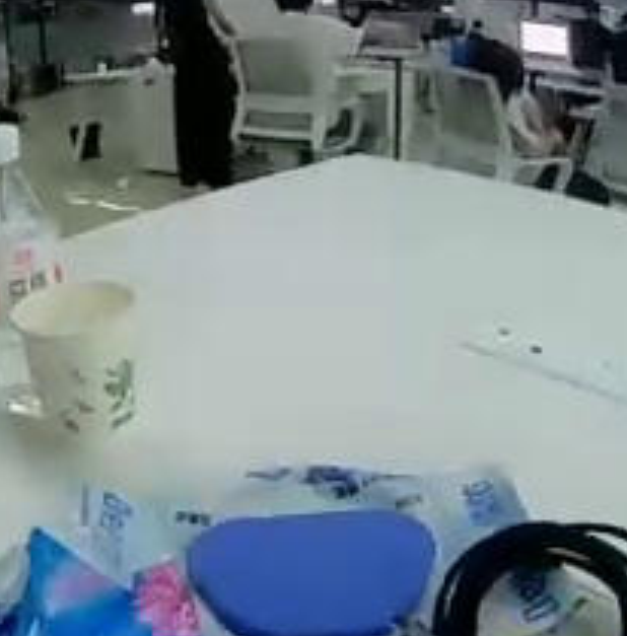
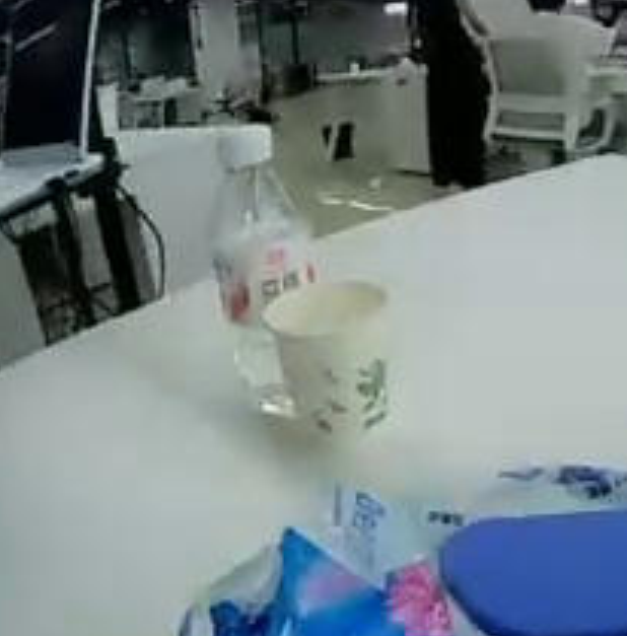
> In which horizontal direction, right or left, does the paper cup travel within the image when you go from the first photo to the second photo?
Right.
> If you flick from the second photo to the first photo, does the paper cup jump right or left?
Left.
